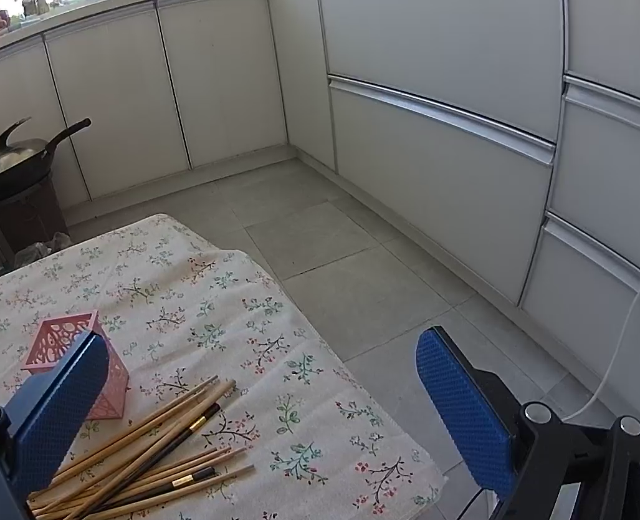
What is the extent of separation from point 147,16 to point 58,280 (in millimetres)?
970

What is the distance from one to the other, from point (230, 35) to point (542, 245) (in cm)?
118.6

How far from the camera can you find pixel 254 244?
3.560 ft

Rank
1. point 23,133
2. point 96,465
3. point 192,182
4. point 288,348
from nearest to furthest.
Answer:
point 96,465 < point 288,348 < point 23,133 < point 192,182

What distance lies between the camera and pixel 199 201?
133.7cm

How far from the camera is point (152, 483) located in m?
0.290

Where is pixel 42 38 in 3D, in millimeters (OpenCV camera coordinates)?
(-883, -715, 848)

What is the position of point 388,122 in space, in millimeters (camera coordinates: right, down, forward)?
(170, -322, 867)

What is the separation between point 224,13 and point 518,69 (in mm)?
1055

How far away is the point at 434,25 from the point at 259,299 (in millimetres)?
580

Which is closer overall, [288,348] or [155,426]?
[155,426]

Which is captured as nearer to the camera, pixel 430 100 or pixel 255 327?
pixel 255 327

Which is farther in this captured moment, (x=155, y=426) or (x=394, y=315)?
(x=394, y=315)

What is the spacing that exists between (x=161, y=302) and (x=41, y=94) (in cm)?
102.1

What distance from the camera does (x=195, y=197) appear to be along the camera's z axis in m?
1.360

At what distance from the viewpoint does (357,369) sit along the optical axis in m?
0.719

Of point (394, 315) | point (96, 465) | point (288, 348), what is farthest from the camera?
point (394, 315)

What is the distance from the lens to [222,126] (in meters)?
1.340

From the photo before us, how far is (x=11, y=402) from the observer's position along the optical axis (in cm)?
6.5

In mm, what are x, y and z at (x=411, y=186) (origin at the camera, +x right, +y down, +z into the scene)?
(221, -171, 885)

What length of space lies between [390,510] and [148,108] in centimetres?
133.6

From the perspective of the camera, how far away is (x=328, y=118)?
1.131 metres

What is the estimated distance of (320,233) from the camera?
1.109 m
